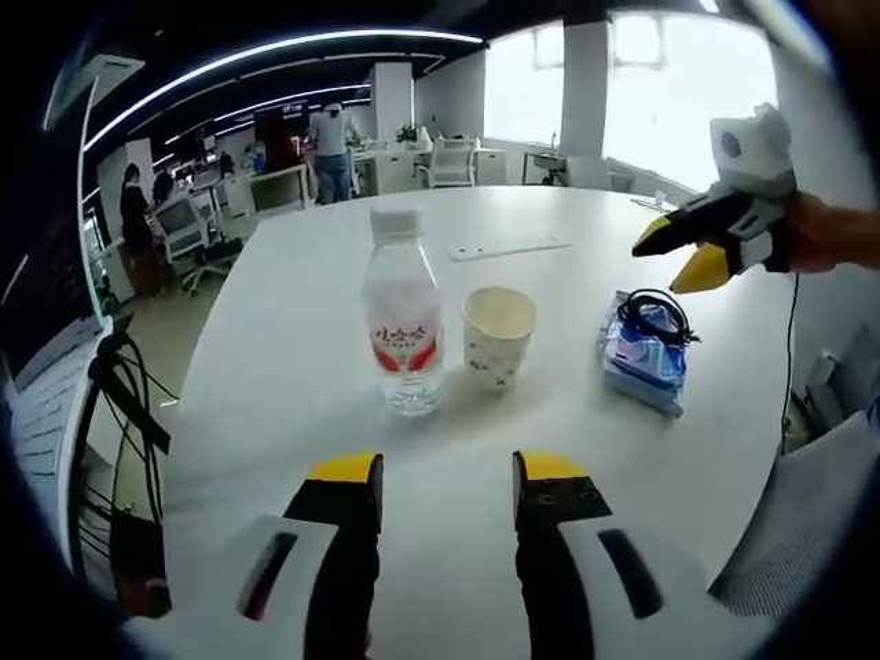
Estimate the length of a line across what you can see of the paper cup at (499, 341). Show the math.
True size ≈ 9.5 cm
Endpoints: (499, 288), (499, 391)
Apparent size = 391 - 288 = 103 px
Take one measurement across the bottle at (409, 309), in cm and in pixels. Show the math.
True size ≈ 4.7 cm
Endpoints: (367, 316), (441, 305)
Apparent size = √((441 - 367)² + (316 - 305)²) = 75 px
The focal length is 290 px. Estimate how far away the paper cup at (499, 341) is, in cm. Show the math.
Depth = focal length × true size / apparent size = 290 × 9.5 / 103 = 26.7 cm
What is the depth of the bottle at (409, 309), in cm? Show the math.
Depth = focal length × true size / apparent size = 290 × 4.7 / 75 = 18.2 cm
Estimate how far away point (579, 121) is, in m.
2.309
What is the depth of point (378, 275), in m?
0.167
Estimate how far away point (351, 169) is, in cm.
239.4
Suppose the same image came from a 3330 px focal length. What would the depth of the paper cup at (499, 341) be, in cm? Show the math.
Depth = focal length × true size / apparent size = 3330 × 9.5 / 103 = 307.1 cm
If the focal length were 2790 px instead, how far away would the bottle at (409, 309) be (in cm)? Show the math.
Depth = focal length × true size / apparent size = 2790 × 4.7 / 75 = 174.8 cm
